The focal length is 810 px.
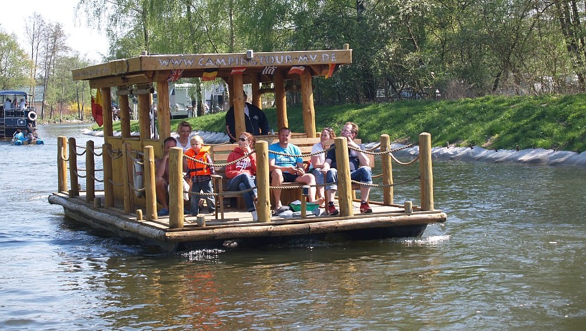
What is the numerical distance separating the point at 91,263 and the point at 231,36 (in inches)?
1167

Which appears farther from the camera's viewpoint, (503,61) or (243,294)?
(503,61)

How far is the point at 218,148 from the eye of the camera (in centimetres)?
1156

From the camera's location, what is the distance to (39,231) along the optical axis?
549 inches

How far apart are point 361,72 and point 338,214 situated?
1000 inches

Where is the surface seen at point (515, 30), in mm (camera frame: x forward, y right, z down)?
(29234, 8044, -4880)

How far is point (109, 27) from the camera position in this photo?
1816 inches

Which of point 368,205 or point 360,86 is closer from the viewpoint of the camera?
point 368,205

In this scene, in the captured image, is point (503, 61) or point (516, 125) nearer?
point (516, 125)

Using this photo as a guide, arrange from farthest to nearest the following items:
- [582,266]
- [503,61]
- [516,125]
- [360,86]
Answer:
[360,86], [503,61], [516,125], [582,266]

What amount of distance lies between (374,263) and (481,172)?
1083 centimetres

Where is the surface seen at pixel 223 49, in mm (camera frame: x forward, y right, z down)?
(40281, -3466, -5743)

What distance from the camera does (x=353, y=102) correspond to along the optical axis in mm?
36719

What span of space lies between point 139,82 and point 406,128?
18.0m

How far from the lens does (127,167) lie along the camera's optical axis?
12039mm

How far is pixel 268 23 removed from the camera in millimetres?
35562

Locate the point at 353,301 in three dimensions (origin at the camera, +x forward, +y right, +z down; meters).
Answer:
(8.22, 0.62, 1.38)

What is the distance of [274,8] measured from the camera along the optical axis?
36062 mm

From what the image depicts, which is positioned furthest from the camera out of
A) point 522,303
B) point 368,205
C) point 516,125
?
point 516,125

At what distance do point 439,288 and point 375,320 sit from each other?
1349 millimetres

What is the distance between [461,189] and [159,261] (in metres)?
8.31

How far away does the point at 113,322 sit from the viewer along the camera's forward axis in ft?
25.8

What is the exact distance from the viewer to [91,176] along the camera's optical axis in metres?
13.6
